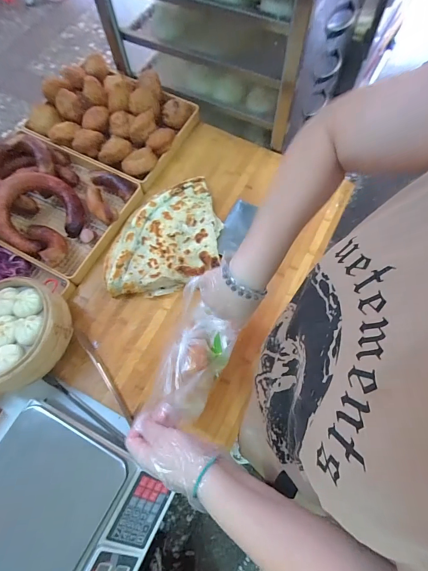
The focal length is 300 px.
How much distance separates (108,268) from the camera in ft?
2.19

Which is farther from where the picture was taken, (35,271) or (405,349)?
(35,271)

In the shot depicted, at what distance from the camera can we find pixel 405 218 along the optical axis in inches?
8.93

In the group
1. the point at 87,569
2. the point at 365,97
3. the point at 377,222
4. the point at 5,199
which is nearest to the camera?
the point at 377,222

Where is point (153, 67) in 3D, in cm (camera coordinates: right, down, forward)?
(-16.9, -60.4, 86.3)

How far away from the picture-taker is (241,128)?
0.92m

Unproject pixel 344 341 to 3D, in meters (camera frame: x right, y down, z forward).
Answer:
(0.104, 0.045, 0.230)

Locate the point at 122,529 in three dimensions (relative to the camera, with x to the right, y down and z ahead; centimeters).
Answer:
(-15.8, 42.4, 48.8)

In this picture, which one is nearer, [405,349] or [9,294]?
[405,349]

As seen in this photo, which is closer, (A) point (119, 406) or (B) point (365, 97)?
(B) point (365, 97)

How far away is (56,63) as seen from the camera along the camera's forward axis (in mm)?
2258

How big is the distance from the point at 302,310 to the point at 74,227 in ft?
2.06

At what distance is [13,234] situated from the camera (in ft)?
2.30

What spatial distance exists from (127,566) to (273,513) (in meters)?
0.39

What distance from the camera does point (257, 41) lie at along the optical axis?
710 millimetres

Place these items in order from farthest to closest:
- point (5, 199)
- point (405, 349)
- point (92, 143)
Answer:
point (92, 143)
point (5, 199)
point (405, 349)

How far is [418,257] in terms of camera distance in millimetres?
202

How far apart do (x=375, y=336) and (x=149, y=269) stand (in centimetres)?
53.5

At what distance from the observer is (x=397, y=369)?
0.605ft

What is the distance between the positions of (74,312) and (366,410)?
0.65 metres

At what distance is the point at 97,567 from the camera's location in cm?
46.0

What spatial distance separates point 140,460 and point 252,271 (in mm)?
272

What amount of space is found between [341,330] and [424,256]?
78mm
